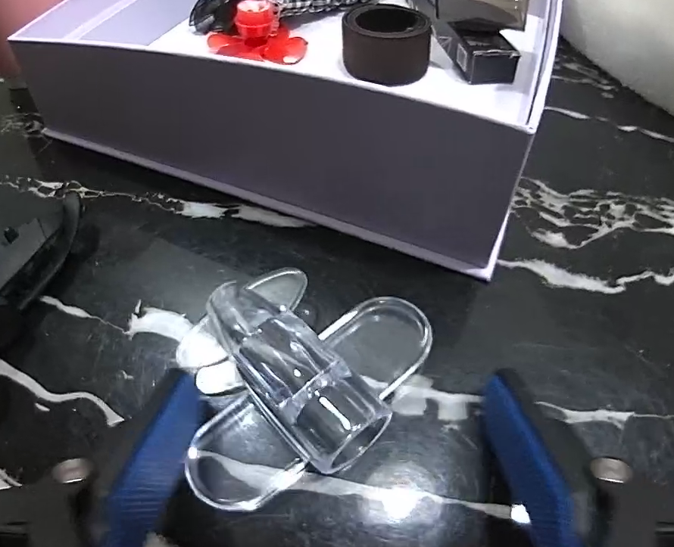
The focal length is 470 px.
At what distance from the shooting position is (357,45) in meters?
0.191

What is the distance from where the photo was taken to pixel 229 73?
12.4 centimetres

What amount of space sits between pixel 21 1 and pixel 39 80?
85 millimetres

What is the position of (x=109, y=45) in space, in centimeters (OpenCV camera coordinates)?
(-7.9, -7.8, 13.3)

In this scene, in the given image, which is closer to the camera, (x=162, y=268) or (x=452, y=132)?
(x=452, y=132)

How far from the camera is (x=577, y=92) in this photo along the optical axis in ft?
0.686

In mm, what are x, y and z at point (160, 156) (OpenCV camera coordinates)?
(-70, -46, 173)

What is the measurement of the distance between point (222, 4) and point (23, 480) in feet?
0.820

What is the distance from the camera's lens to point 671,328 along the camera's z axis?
13.0 centimetres

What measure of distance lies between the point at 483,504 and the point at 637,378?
0.064m

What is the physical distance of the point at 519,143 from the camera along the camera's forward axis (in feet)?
0.337

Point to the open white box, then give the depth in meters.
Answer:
[276, 141], 0.139 meters

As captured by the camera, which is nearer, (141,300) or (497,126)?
(497,126)

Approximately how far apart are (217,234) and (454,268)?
0.081 metres

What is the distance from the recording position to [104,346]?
13.4 cm

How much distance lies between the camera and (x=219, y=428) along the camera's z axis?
0.395 ft

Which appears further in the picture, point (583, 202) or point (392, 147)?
point (583, 202)

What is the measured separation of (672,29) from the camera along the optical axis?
0.559ft
